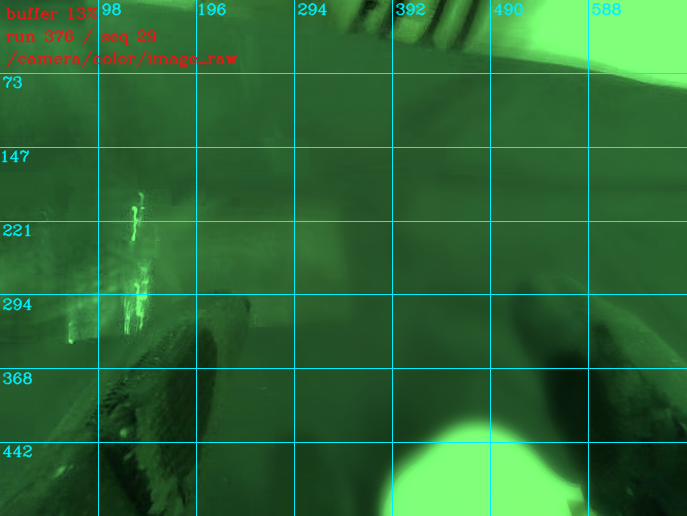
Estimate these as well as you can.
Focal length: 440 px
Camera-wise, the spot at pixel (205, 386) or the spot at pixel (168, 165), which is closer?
The spot at pixel (205, 386) sits closer.
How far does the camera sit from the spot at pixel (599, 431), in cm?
I'd estimate 7.0cm.
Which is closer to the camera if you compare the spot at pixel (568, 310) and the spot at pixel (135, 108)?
The spot at pixel (568, 310) is closer to the camera.
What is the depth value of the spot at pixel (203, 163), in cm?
Estimated at 27.4cm.
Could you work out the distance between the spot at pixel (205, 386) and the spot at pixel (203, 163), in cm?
That's roughly 22.1cm.
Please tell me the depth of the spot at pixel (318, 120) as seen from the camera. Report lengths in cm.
33.5cm, roughly.
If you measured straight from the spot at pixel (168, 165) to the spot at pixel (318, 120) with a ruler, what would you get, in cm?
I'd say 12.3cm.
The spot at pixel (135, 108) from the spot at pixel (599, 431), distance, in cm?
They're about 30.1cm apart.
